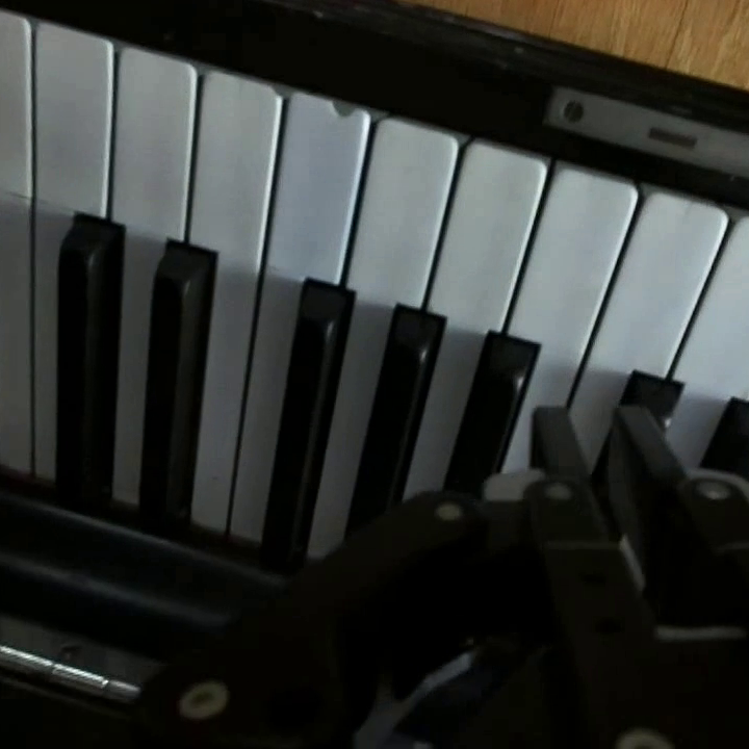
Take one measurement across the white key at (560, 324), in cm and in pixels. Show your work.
Actual size ≈ 2.2 cm
Opposite edges: (512, 310), (590, 334)
Size in the image = √((590 − 512)² + (334 − 310)²) = 82 px
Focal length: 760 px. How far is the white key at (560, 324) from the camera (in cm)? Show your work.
Depth = focal length × actual size ÷ size in the image = 760 × 2.2 ÷ 82 = 20.4 cm
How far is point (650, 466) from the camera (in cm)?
13.9
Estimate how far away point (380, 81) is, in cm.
21.1
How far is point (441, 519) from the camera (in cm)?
11.7
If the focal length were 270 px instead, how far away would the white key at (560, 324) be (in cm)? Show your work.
Depth = focal length × actual size ÷ size in the image = 270 × 2.2 ÷ 82 = 7.2 cm
